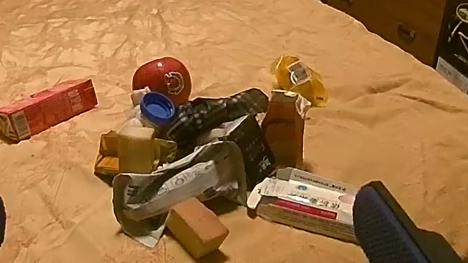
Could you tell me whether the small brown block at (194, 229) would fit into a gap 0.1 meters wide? yes
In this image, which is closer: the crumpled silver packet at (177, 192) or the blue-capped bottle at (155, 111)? It's the crumpled silver packet.
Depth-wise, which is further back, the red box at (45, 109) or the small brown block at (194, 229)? The red box is deeper.
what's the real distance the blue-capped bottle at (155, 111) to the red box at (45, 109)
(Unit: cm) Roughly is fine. It's about 15 centimeters.
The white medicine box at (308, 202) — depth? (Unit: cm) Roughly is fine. Looks like 36 centimeters.
